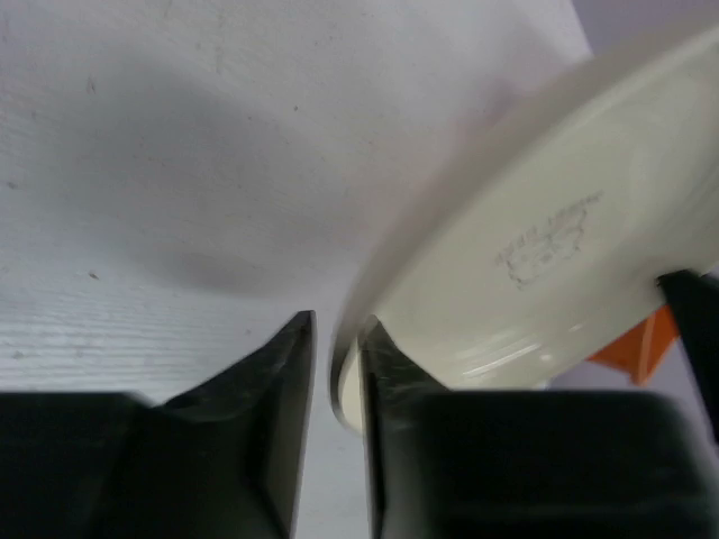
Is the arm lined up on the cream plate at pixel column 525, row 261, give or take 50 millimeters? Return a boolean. false
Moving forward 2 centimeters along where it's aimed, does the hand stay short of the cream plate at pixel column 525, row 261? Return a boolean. true
